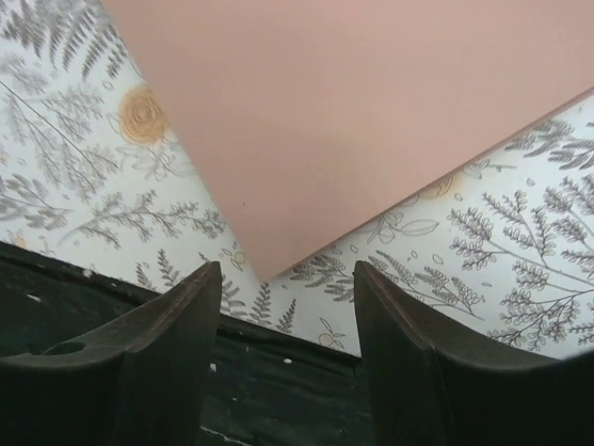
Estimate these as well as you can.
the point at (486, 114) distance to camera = 22.1 cm.
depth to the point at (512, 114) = 21.9 cm.
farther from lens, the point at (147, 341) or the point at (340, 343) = The point at (340, 343).
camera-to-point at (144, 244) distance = 28.1 cm.
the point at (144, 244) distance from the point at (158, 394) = 21.7 cm.
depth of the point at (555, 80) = 21.8 cm.
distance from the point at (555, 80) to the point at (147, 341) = 23.6 cm.
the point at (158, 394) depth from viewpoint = 7.8 cm.
